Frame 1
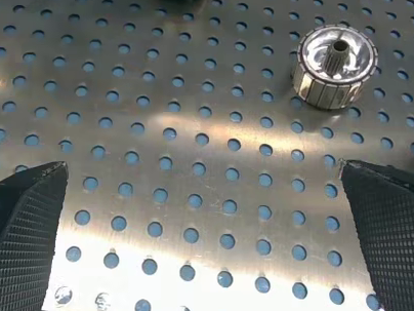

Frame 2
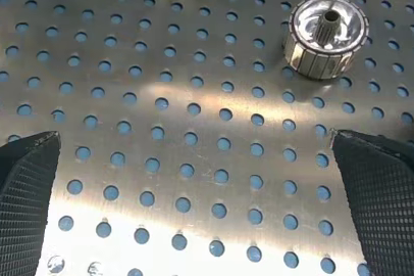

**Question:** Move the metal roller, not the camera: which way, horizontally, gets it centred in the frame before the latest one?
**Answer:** left

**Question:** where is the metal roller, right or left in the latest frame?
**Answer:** right

